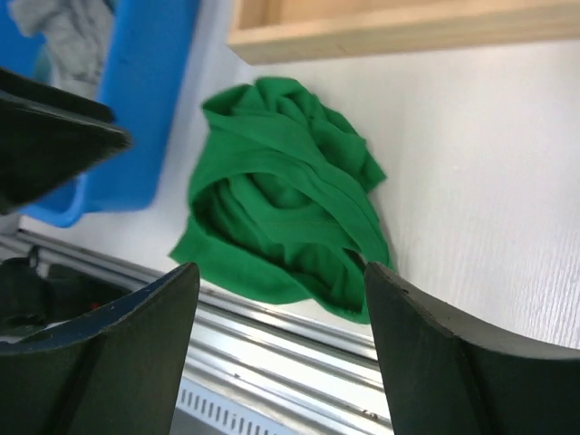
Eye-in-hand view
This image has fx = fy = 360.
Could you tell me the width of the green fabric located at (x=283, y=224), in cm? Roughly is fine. 19 centimetres
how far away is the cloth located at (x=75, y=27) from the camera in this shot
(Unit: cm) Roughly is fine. 46 centimetres
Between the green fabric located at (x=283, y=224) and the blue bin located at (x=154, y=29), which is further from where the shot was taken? The blue bin
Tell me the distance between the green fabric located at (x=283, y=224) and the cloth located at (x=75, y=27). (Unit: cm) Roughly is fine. 40 centimetres
